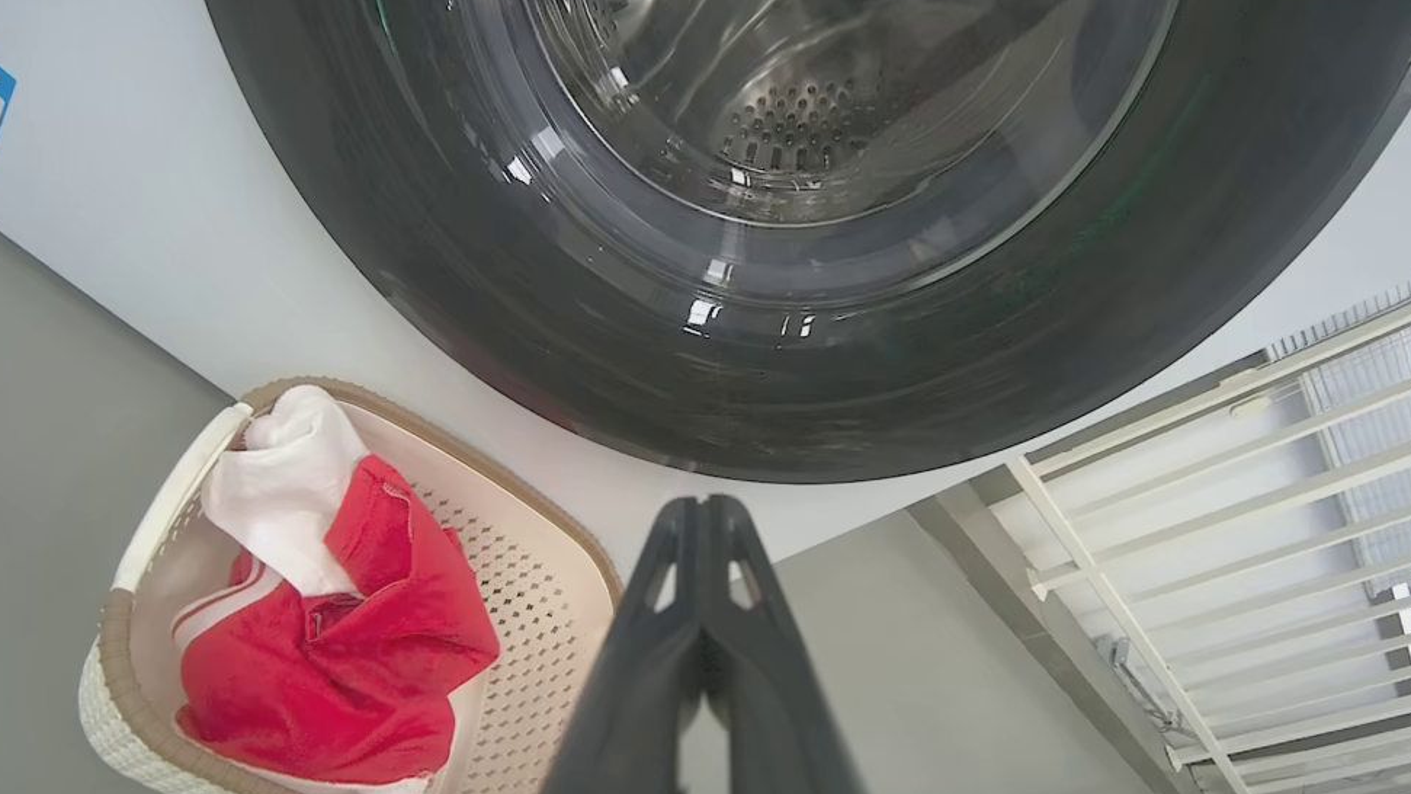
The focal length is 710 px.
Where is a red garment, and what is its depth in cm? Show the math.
Position in the image: (323, 676)
Endpoints: (276, 587), (448, 751)
Span in pixels = √((448 - 276)² + (751 - 587)²) = 238 px
Physical span ≈ 13.8 cm
Depth = focal length × physical span / span in pixels = 710 × 13.8 / 238 = 41.2 cm
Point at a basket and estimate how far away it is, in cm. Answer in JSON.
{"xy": [542, 567], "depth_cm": 54.8}
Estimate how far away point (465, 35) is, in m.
0.338
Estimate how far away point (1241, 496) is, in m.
1.552
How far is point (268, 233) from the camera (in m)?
0.405
